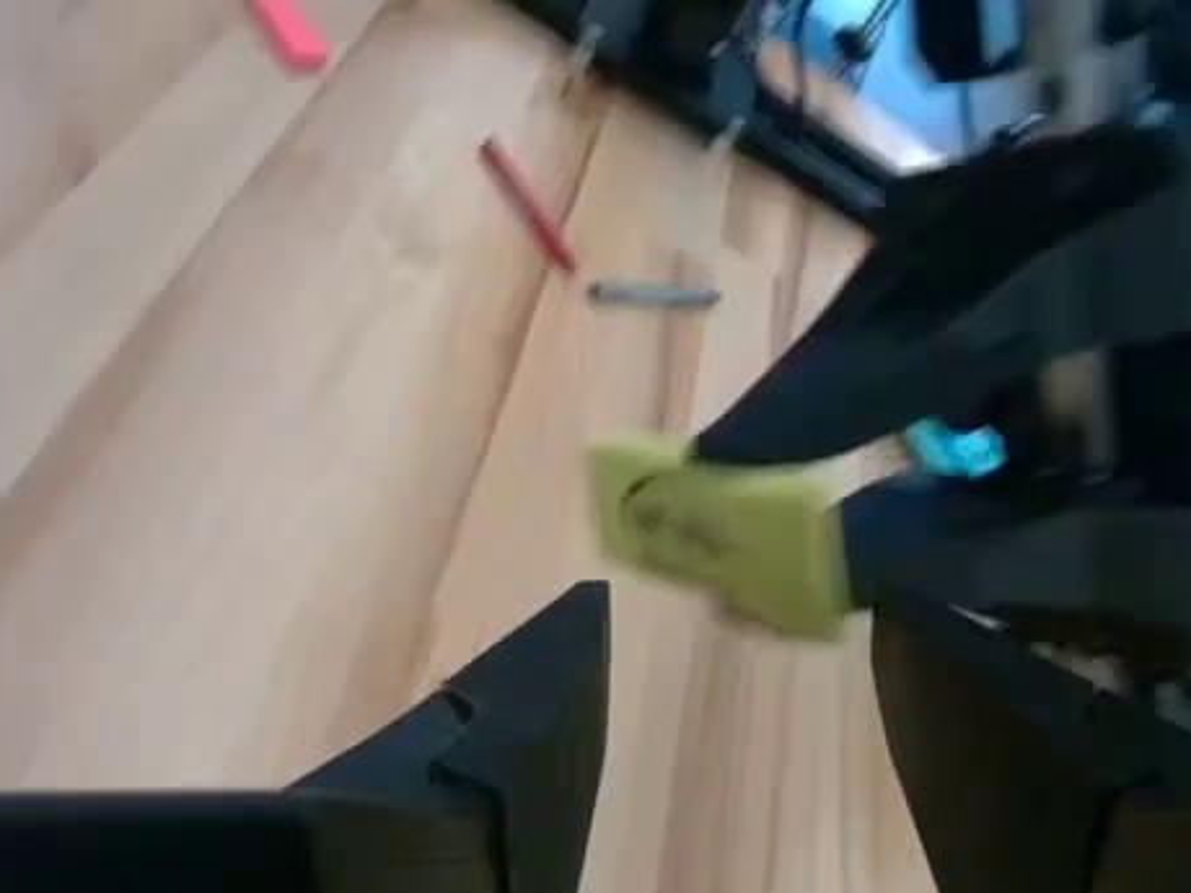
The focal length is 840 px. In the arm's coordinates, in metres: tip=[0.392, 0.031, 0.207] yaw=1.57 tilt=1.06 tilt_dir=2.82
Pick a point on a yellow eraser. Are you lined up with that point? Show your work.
Yellow eraser: pixel (718, 539)
Going straight down, the gripper lands at: (754, 612)
Error right in the picture ≈ -0.005 m
Error up in the picture ≈ 0.009 m
Picture right, in the arm's axes = (cos(yaw), sin(yaw)) = (cos(1.57), sin(1.57)) = (0.001, 1.000)
Picture up, in the arm's axes = (-sin(yaw), cos(yaw)) = (-1.000, 0.001)
Move = error right × picture right + error up × picture up = -0.005 × (0.001, 1.000) + 0.009 × (-1.000, 0.001) = (-0.009, -0.005) m
Target = tip + move = (0.392, 0.031) + (-0.009, -0.005) = (0.383, 0.026) m
Length of the move = √((-0.009)² + (-0.005)²) = 0.010 m
Lined up (within 0.02 m)? 0.010 < 0.02, so yes
